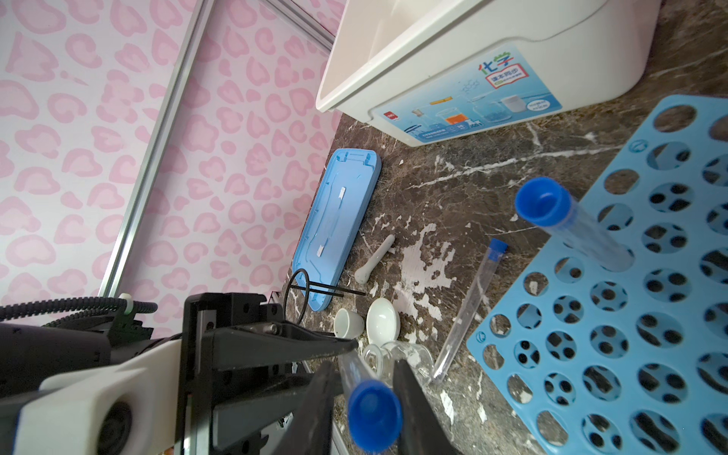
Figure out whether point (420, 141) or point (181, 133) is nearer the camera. point (420, 141)
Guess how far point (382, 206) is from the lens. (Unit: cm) 46.4 centimetres
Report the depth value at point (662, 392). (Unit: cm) 12.5 centimetres
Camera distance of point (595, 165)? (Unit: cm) 22.1 centimetres
